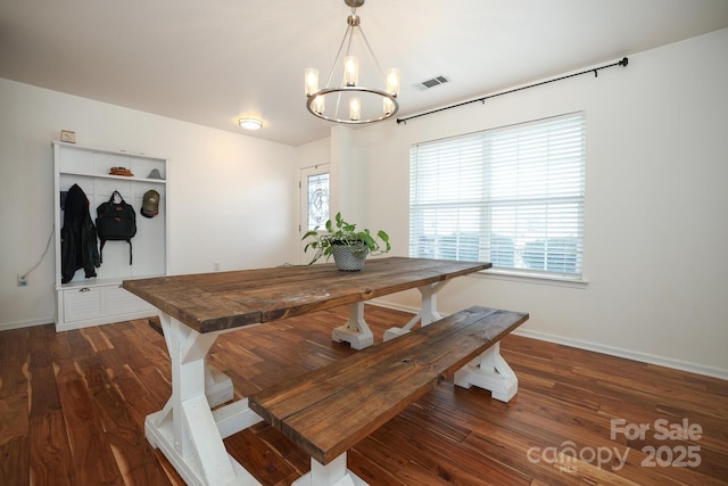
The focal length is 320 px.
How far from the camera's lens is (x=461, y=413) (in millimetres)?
1793

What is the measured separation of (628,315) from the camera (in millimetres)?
2586

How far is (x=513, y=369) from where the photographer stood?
7.77 ft

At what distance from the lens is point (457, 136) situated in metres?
3.54

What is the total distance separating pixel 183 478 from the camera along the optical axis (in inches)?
50.9

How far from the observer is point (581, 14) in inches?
82.7

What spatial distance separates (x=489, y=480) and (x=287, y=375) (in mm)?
1390

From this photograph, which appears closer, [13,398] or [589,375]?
[13,398]

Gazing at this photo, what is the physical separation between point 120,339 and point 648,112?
4.86 m

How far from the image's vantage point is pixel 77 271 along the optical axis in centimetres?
351

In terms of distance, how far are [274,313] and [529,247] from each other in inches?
110

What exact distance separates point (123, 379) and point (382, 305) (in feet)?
9.26

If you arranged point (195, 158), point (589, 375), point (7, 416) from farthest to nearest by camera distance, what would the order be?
point (195, 158) → point (589, 375) → point (7, 416)

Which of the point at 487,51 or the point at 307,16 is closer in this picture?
the point at 307,16

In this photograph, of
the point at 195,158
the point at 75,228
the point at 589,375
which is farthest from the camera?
the point at 195,158

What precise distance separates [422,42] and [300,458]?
280 cm

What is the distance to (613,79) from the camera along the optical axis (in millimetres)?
2631

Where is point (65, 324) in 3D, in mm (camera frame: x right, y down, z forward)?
(-2914, 799, 3104)

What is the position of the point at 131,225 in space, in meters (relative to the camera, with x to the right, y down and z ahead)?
(-2.70, -0.20, 3.70)

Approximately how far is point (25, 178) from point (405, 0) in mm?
3971

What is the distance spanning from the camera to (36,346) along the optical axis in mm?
2695

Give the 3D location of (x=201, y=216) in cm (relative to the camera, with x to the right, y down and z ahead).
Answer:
(-227, -37, 446)
